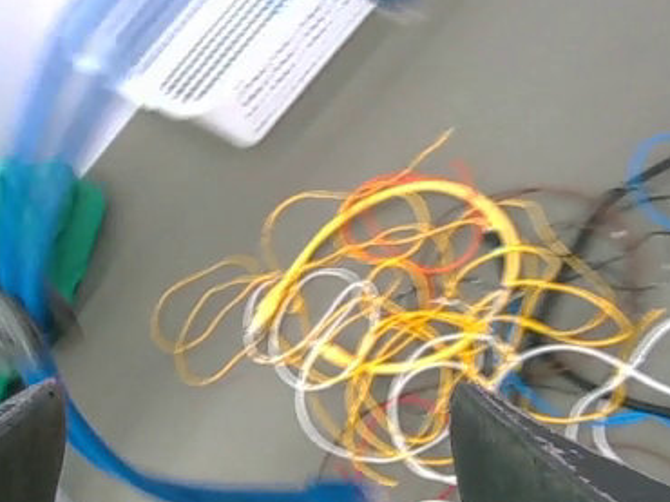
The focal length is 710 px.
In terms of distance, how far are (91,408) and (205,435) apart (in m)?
0.125

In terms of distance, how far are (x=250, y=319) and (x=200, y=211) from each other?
0.462 ft

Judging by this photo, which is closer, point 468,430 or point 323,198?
point 468,430

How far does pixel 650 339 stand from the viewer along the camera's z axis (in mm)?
459

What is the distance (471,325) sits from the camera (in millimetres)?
502

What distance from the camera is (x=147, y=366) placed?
0.598 m

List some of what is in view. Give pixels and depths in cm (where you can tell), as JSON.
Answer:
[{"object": "cables", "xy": [421, 314]}, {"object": "green cloth", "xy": [80, 240], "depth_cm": 68.0}, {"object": "blurred blue cable", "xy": [37, 135]}]

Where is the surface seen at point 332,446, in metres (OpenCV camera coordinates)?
(-0.002, 0.139, 0.498)

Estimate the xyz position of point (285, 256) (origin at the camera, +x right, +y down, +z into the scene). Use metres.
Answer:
(-0.043, 0.005, 0.602)

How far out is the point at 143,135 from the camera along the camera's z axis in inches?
29.87

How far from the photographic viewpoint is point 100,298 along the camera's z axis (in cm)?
66.2

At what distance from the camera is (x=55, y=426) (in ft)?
0.438

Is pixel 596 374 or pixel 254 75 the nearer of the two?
pixel 596 374

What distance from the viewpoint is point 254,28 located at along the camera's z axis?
2.514ft

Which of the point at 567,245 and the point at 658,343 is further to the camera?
the point at 567,245

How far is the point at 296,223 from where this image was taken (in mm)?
614

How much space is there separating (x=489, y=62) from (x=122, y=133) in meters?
0.396

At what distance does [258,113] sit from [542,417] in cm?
36.3
